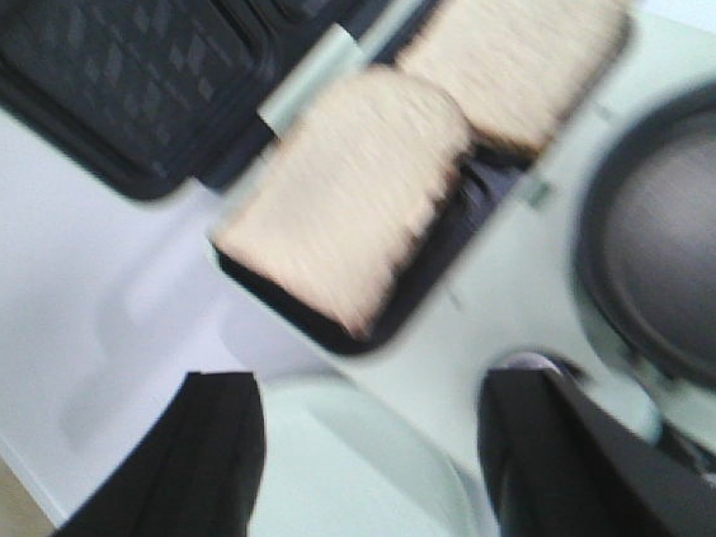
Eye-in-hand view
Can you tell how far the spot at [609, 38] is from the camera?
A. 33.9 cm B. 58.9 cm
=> A.
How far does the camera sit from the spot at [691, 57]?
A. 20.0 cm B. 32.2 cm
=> B.
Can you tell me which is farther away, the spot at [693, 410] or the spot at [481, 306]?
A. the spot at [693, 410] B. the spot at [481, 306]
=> B.
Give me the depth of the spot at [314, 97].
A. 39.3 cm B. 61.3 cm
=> A.
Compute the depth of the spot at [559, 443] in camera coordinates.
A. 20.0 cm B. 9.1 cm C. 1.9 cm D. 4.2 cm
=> B.
